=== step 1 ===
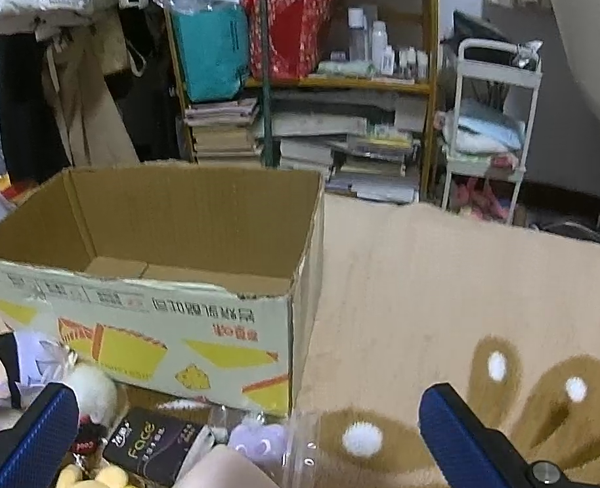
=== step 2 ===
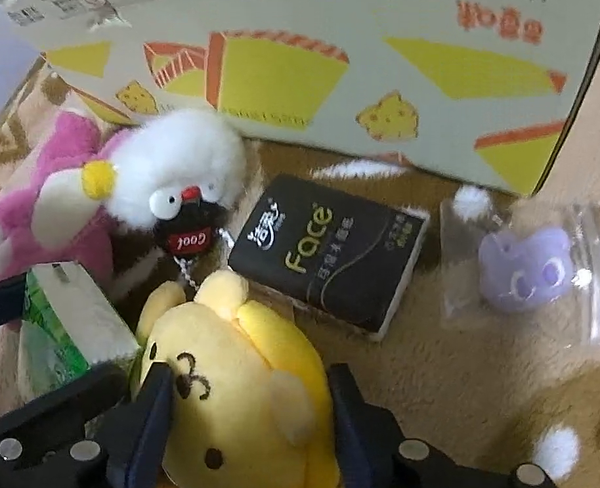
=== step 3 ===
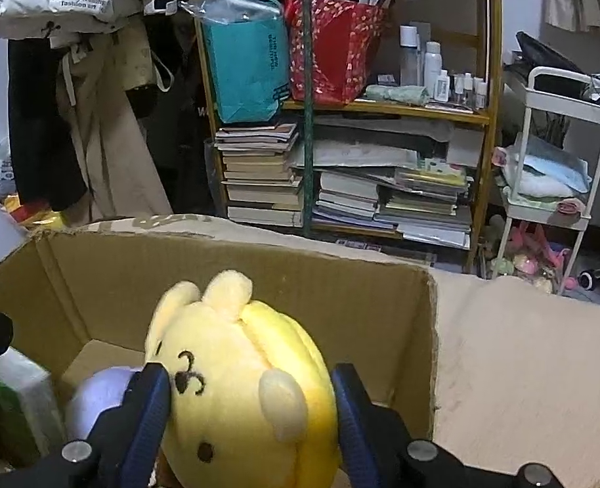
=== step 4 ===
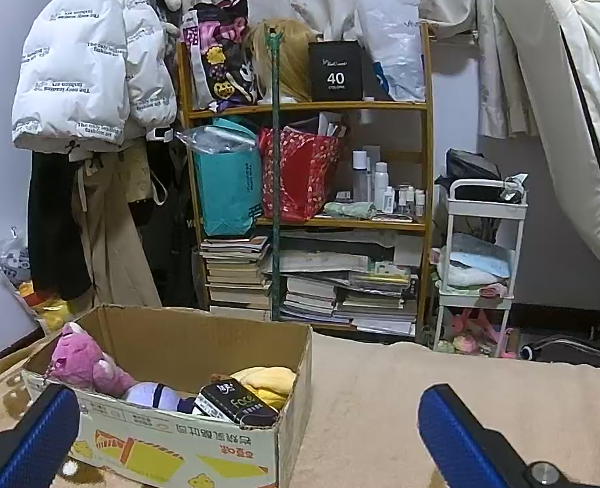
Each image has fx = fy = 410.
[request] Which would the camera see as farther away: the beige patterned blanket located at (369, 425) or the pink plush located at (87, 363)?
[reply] The farther one is the beige patterned blanket.
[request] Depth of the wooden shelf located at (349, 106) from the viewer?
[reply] Around 1.014 meters.
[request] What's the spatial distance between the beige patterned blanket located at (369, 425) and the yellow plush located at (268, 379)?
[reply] approx 0.138 meters
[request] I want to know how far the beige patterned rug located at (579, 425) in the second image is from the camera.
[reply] About 0.114 meters from the camera.
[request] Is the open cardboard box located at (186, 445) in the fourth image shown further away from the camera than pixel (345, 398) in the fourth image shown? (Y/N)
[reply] N
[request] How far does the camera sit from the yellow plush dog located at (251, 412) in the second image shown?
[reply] The depth is 0.100 meters.
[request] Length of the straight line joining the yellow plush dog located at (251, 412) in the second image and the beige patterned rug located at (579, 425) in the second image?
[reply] Approximately 0.122 meters.
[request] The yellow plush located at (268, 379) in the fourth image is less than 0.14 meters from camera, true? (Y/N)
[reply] N
